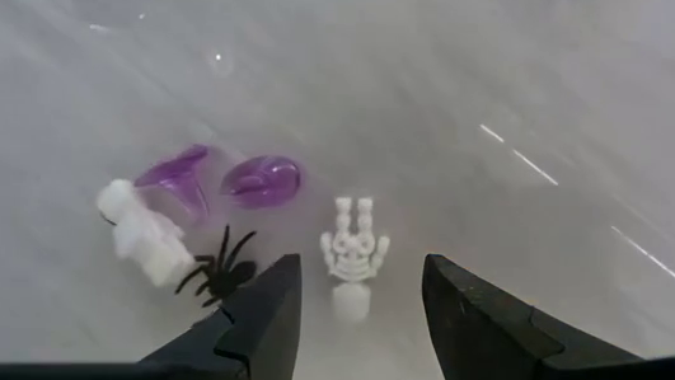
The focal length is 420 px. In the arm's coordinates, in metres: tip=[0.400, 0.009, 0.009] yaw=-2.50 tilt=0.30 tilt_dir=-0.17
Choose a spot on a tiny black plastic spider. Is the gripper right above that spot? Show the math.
Tiny black plastic spider: pixel (226, 275)
Spot straight below the gripper: (379, 266)
Offset right in the image ≈ -0.047 m
Offset up in the image ≈ -0.004 m
Image right, in the arm's axes = (cos(yaw), sin(yaw)) = (cos(-2.50), sin(-2.50)) = (-0.801, -0.598)
Image up, in the arm's axes = (-sin(yaw), cos(yaw)) = (0.598, -0.801)
Move = offset right * image right + offset up * image up = -0.047 * (-0.801, -0.598) + (-0.004) * (0.598, -0.801) = (0.035, 0.031) m
New position = tip + move = (0.400, 0.009) + (0.035, 0.031) = (0.435, 0.040) m
Distance to move = sqrt(0.035^2 + 0.031^2) = 0.047 m
Lined up (within 0.02 m)? 0.047 >= 0.02, so no
